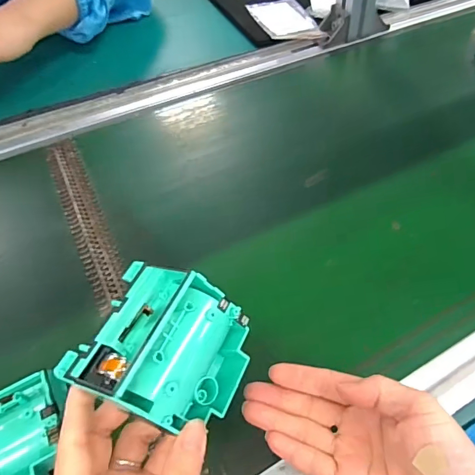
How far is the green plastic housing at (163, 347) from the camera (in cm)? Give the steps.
Edge pixels: (78, 345), (225, 415)
Actual size ≈ 9.1 cm
Size in pixels = √((225 − 78)² + (415 − 345)²) = 163 px
Focal length ≈ 400 px
Distance = focal length × actual size ÷ size in pixels = 400 × 9.1 ÷ 163 = 22.3 cm
